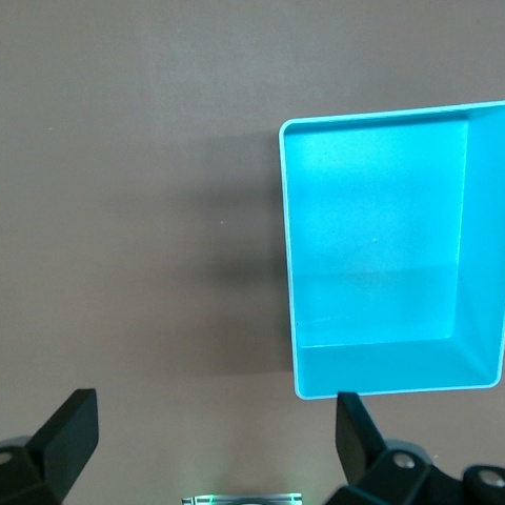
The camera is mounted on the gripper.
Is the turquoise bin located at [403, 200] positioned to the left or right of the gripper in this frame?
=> Right!
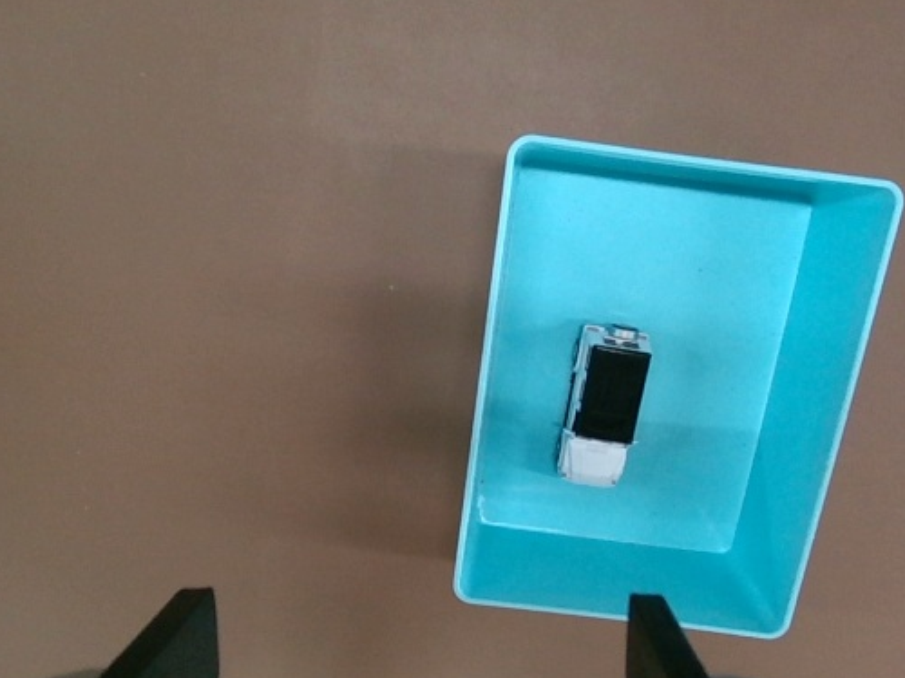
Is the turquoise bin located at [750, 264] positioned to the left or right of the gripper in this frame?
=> Right!
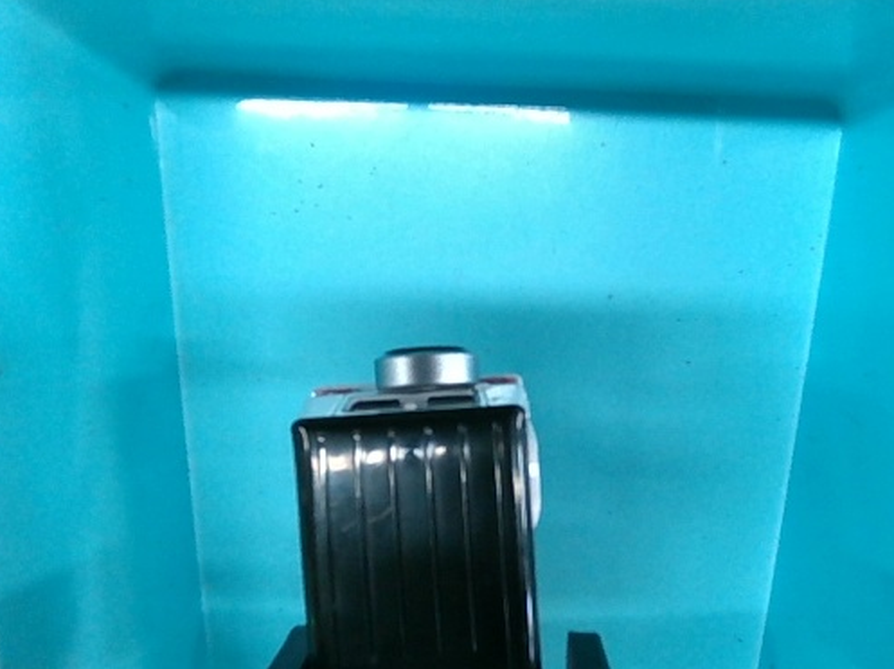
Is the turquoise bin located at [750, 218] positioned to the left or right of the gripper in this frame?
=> Right!
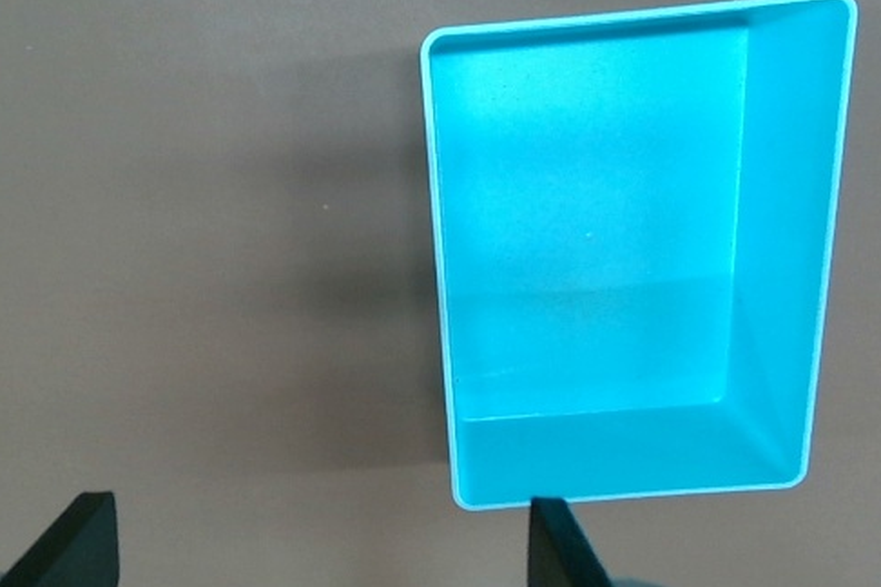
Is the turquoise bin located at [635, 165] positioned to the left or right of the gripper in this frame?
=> Right!
